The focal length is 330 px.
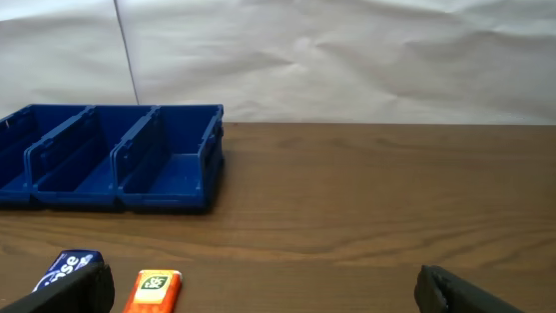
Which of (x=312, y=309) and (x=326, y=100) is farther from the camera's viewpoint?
(x=326, y=100)

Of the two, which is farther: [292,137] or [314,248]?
[292,137]

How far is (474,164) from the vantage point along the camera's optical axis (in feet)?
1.589

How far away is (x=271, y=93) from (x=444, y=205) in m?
0.327

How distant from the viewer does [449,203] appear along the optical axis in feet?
1.318

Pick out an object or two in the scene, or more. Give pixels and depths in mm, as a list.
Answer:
- blue tray (91, 157): 455 mm

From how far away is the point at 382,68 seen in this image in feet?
1.821

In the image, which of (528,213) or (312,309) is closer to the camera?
(312,309)

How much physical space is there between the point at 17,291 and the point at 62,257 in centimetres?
4.9

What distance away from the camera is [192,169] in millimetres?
463

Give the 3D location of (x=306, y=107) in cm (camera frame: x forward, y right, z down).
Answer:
(58.9, 5.1, -8.7)

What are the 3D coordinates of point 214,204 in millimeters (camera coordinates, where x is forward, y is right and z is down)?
(397, -78, 59)

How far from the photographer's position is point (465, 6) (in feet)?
1.669

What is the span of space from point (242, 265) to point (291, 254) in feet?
0.168

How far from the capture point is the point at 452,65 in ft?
1.814

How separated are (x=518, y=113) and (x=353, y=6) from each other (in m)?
0.358

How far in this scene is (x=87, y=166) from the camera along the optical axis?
44.4 centimetres

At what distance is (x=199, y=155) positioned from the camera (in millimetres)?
352
